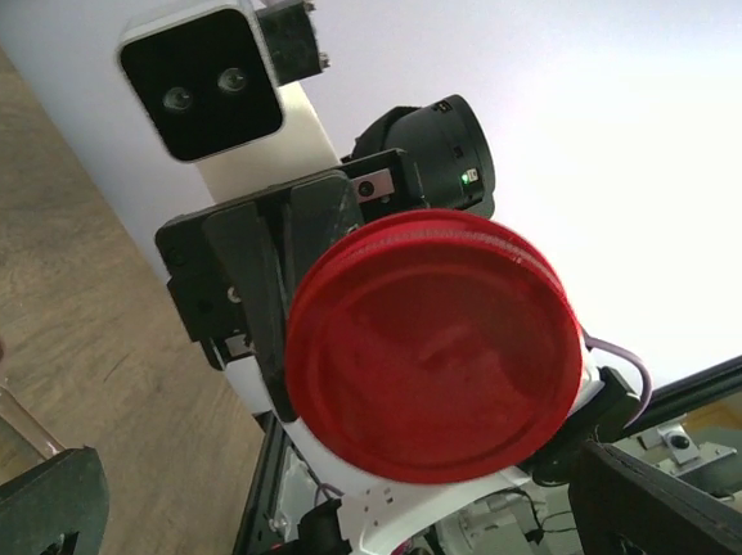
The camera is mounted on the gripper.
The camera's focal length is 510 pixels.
> How far back from the lens is the round red lid near (435, 352)? Report lengths in meters.
0.105 meters
> Tell me the width of the round red lid near (435, 352) in the real world. Report lengths in meters.
0.058 meters
